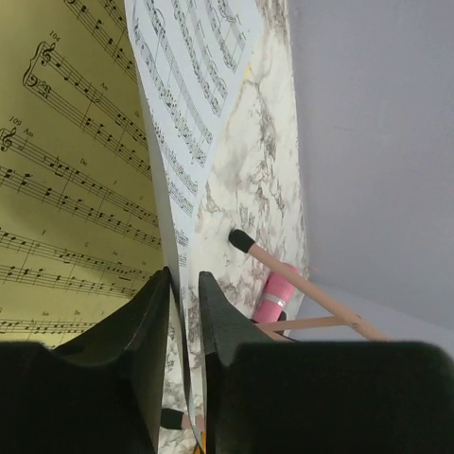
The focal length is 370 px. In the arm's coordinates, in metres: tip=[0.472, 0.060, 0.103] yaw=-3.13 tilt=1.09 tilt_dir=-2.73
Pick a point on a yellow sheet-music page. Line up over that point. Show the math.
Yellow sheet-music page: at (37, 170)
Going straight down, the gripper lands at: (41, 228)
Error right in the image: about 0.004 m
Error up in the image: about 0.029 m
Image right, in the arm's axes = (cos(yaw), sin(yaw)) = (cos(-3.13), sin(-3.13)) = (-1.000, -0.012)
Image up, in the arm's axes = (-sin(yaw), cos(yaw)) = (0.012, -1.000)
Move = error right * image right + error up * image up = 0.004 * (-1.000, -0.012) + 0.029 * (0.012, -1.000) = (-0.004, -0.029) m
Goal = tip + move = (0.472, 0.060) + (-0.004, -0.029) = (0.468, 0.031) m
Length of the move = sqrt((-0.004)^2 + (-0.029)^2) = 0.029 m
Lined up before moving (within 0.02 m)? 0.029 >= 0.02, so no
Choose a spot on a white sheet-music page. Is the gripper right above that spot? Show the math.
White sheet-music page: at (198, 85)
Going straight down, the gripper lands at: (41, 228)
Error right in the image: about 0.149 m
Error up in the image: about 0.048 m
Image right, in the arm's axes = (cos(yaw), sin(yaw)) = (cos(-3.13), sin(-3.13)) = (-1.000, -0.012)
Image up, in the arm's axes = (-sin(yaw), cos(yaw)) = (0.012, -1.000)
Move = error right * image right + error up * image up = 0.149 * (-1.000, -0.012) + 0.048 * (0.012, -1.000) = (-0.148, -0.050) m
Goal = tip + move = (0.472, 0.060) + (-0.148, -0.050) = (0.324, 0.010) m
Length of the move = sqrt((-0.148)^2 + (-0.050)^2) = 0.156 m
Lined up (within 0.02 m)? 0.156 >= 0.02, so no
